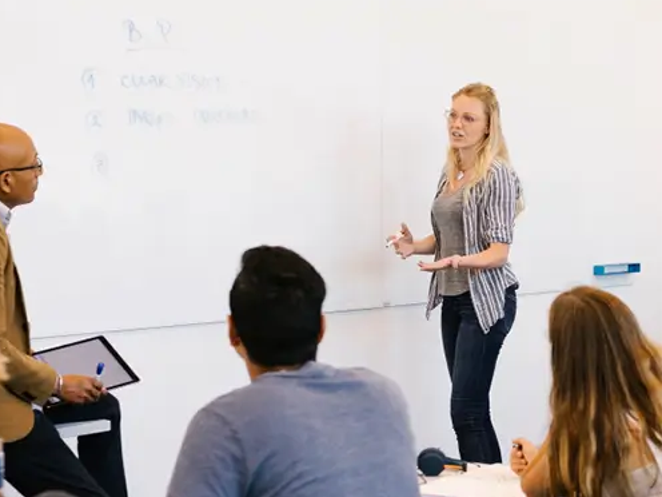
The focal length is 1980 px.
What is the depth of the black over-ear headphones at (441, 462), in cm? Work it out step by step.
Endpoints: (418, 469), (466, 462)
Real size ~ 11.6 cm
Apparent size = sqrt((466 - 418)**2 + (469 - 462)**2) = 49 px
Depth = focal length * real size / apparent size = 1980 * 11.6 / 49 = 468.7 cm
